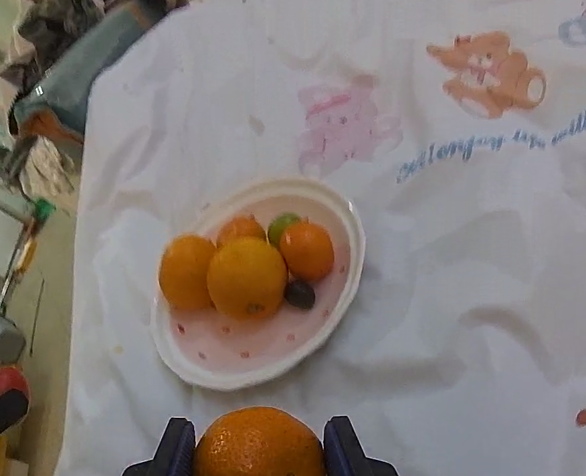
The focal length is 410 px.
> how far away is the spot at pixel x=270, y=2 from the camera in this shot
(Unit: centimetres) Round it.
65
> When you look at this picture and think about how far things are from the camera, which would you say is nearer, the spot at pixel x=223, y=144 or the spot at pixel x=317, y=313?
spot at pixel x=317, y=313
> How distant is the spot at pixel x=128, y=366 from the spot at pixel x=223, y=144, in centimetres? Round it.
28
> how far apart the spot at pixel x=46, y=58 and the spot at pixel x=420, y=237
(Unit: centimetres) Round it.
90
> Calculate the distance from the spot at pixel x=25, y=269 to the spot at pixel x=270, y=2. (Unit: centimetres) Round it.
221
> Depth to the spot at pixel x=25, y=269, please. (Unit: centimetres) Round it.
211
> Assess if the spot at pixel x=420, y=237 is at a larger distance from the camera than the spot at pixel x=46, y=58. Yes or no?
no
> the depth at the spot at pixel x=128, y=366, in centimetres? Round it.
33
